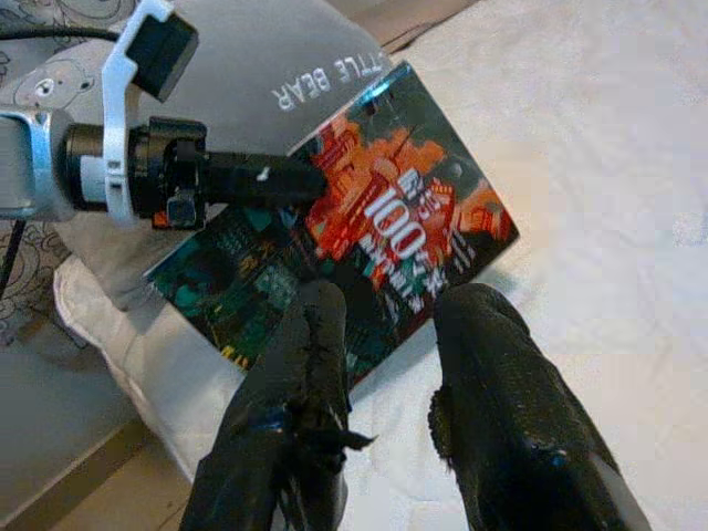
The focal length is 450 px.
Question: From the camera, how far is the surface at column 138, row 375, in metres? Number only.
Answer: 0.432

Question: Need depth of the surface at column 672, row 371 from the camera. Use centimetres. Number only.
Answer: 29.4

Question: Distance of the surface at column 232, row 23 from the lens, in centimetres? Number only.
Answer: 44.9

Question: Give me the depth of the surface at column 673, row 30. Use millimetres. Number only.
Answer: 605

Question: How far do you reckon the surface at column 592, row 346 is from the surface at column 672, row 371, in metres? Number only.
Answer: 0.048

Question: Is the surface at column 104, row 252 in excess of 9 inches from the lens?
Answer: yes

